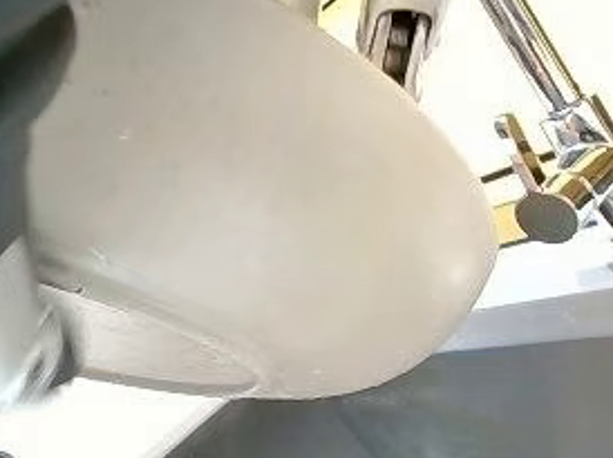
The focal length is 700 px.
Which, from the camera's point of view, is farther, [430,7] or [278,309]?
[430,7]

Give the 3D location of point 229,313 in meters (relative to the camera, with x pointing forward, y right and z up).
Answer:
(0.087, -0.010, -0.011)

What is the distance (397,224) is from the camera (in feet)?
0.318

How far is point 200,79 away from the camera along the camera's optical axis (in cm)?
7.5

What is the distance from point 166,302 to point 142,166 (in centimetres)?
1.8

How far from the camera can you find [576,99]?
19.07 inches

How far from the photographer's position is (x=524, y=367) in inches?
22.06

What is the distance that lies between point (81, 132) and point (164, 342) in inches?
1.97

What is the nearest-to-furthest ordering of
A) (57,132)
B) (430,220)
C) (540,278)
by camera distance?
1. (57,132)
2. (430,220)
3. (540,278)

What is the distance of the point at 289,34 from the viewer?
78 millimetres

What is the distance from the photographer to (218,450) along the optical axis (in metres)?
0.632

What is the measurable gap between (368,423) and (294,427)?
74mm

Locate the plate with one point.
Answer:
[262,191]

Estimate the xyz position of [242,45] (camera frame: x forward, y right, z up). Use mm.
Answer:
(76, -7, 19)

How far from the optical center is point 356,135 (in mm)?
86

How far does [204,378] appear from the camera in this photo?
4.93 inches
